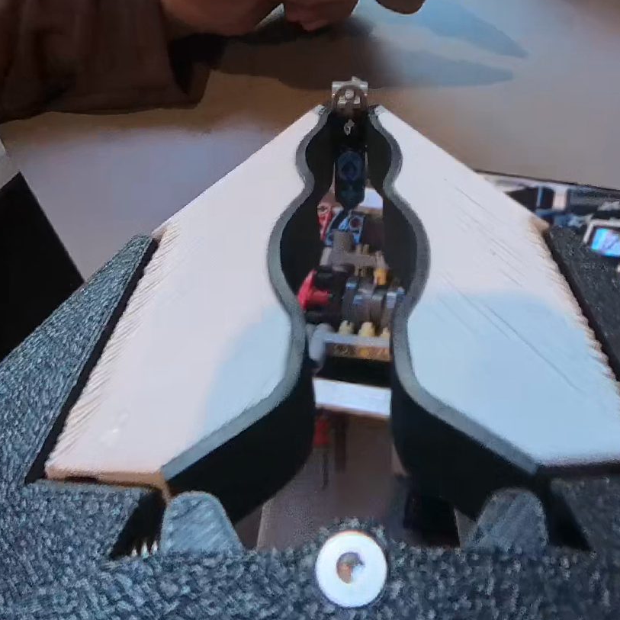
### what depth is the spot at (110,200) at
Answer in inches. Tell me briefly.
The spot at (110,200) lies at roughly 12.7 inches from the camera.

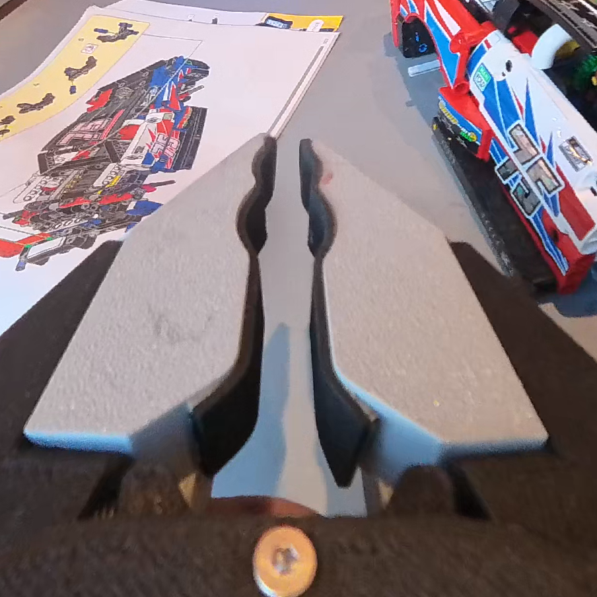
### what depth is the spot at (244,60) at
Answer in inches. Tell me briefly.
The spot at (244,60) lies at roughly 11.8 inches from the camera.

